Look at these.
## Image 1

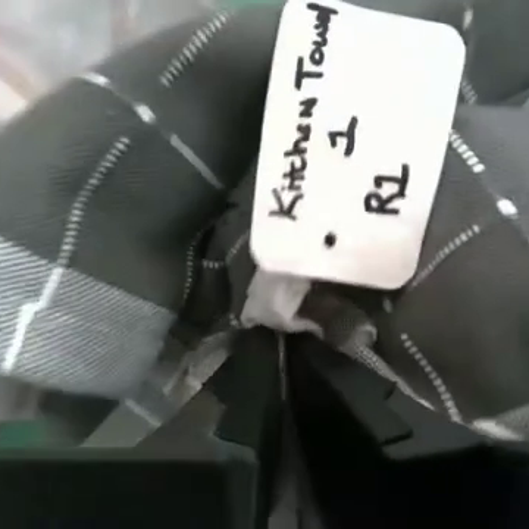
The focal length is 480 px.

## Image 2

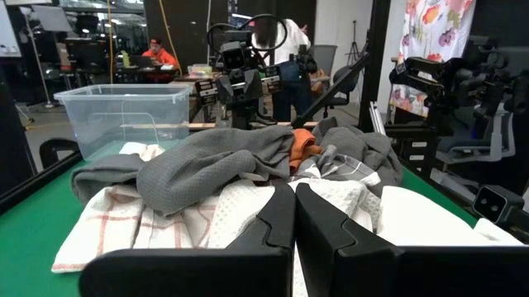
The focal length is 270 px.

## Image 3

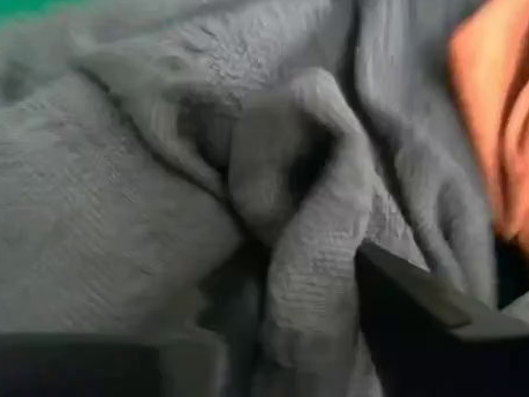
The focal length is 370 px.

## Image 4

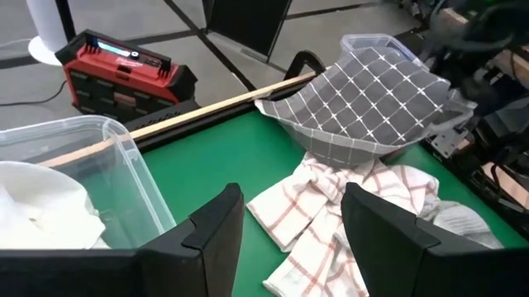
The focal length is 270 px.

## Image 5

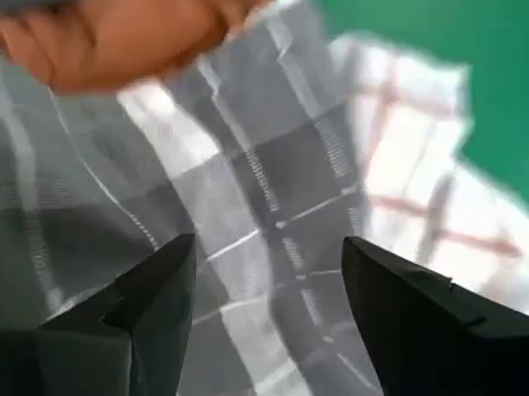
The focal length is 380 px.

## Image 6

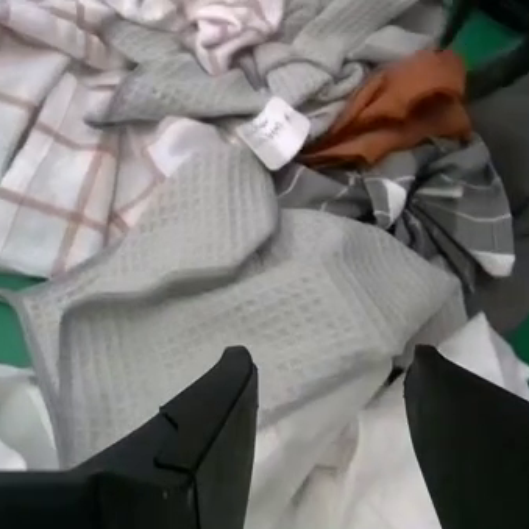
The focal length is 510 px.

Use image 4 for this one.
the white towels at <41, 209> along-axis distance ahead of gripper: 3.9 inches.
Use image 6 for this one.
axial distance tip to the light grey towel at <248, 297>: 6.0 inches.
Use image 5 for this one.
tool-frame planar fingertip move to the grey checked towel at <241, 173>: 0.3 inches left, 0.3 inches up.
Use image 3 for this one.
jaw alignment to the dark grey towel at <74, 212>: 2.5 inches left, 0.6 inches up.
